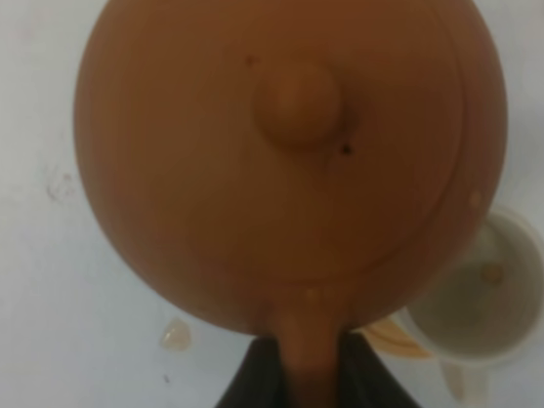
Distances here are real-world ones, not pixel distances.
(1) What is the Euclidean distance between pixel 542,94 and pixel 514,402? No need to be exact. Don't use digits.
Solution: one hundred twenty-eight millimetres
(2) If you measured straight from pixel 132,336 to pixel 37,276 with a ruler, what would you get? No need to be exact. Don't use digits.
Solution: forty-two millimetres
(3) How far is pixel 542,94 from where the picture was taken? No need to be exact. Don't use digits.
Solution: two hundred forty-three millimetres
